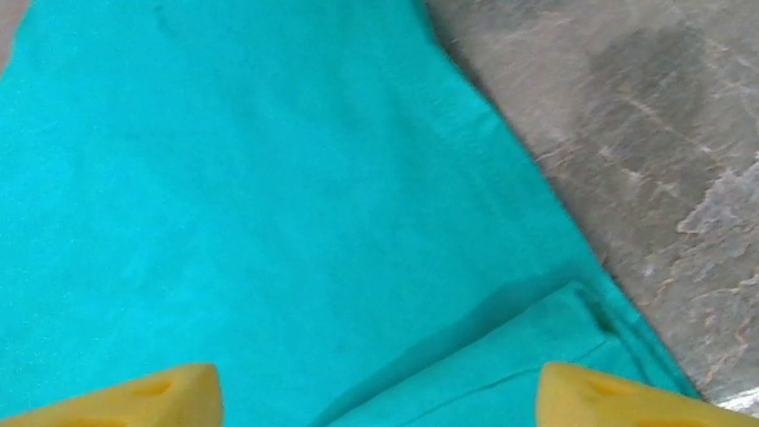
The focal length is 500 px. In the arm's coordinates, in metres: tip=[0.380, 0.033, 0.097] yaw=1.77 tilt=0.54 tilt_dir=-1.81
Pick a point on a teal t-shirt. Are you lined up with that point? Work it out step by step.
Teal t-shirt: at (236, 166)
Going straight down, the gripper lands at: (496, 257)
Gap right in the image ≈ -0.106 m
Gap up in the image ≈ 0.021 m
Image right, in the arm's axes = (cos(yaw), sin(yaw)) = (cos(1.77), sin(1.77)) = (-0.198, 0.980)
Image up, in the arm's axes = (-sin(yaw), cos(yaw)) = (-0.980, -0.198)
Move = gap right × image right + gap up × image up = -0.106 × (-0.198, 0.980) + 0.021 × (-0.980, -0.198) = (0.000, -0.108) m
Goal = tip + move = (0.380, 0.033) + (0.000, -0.108) = (0.380, -0.075) m
Length of the move = √(0.000² + (-0.108)²) = 0.108 m
Lined up (within 0.02 m)? 0.108 ≥ 0.02, so no
